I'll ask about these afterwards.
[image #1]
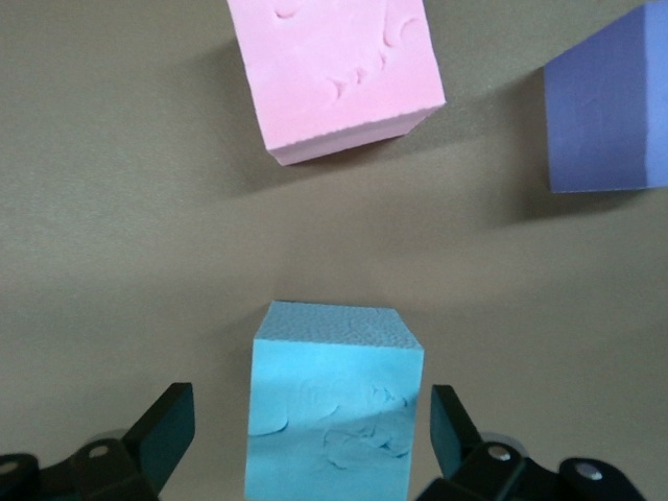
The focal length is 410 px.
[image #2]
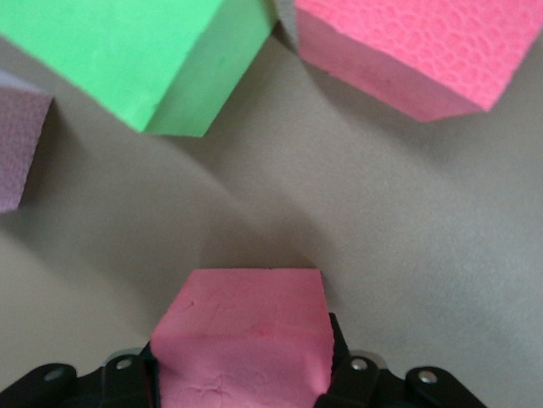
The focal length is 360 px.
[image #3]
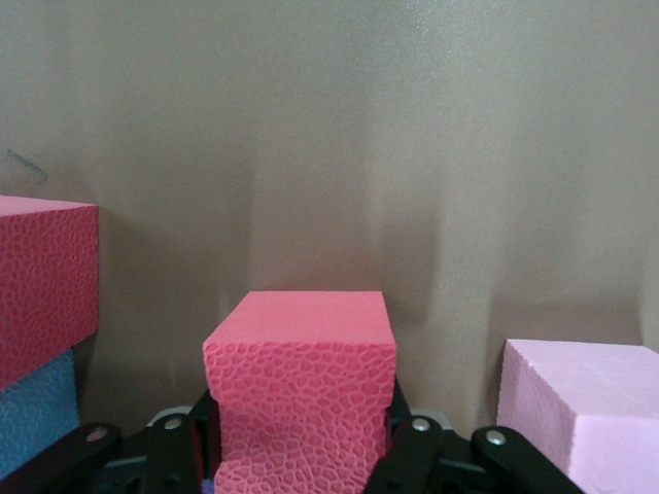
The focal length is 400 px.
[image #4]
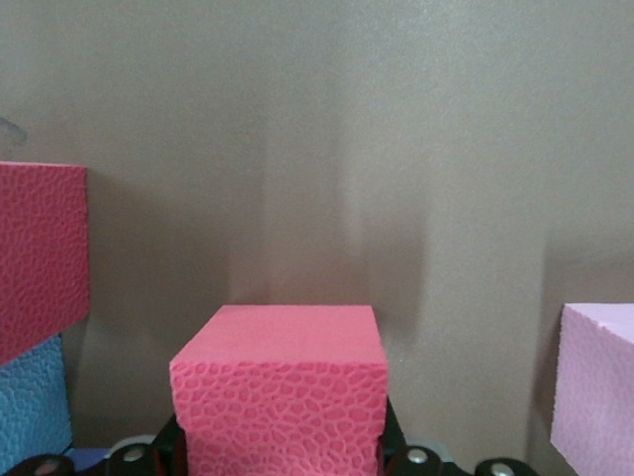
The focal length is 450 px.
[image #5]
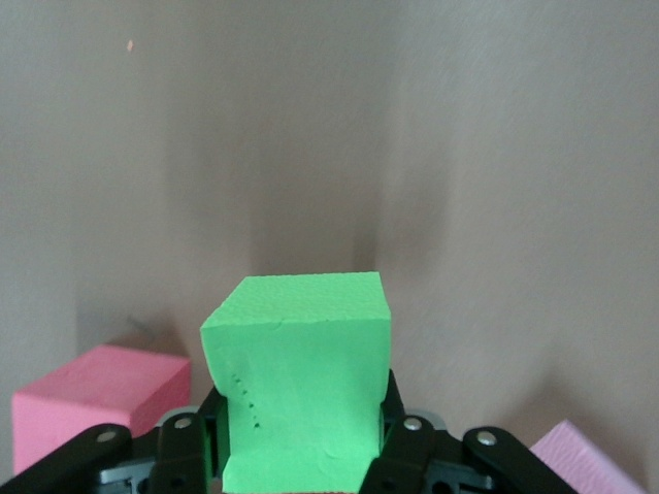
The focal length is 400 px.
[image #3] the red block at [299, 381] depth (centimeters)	12.7
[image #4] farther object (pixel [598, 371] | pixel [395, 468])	pixel [598, 371]
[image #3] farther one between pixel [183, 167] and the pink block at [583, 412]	pixel [183, 167]
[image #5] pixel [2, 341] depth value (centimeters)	25.1
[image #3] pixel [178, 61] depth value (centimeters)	16.5
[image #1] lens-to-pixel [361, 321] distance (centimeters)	16.7
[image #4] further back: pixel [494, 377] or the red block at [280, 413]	pixel [494, 377]
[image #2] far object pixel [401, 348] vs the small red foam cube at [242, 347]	pixel [401, 348]
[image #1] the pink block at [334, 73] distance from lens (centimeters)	12.4
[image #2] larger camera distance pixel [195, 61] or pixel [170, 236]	pixel [170, 236]
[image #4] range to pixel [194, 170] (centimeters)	17.3
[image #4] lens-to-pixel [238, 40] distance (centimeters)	16.6
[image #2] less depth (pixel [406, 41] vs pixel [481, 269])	pixel [406, 41]
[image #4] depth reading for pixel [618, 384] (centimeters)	13.8
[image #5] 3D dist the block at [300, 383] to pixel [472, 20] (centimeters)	17.9
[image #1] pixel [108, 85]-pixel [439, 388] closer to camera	pixel [439, 388]
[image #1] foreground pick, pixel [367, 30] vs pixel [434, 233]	pixel [367, 30]
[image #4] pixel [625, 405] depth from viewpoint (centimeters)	13.4
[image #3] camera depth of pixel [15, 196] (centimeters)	17.9
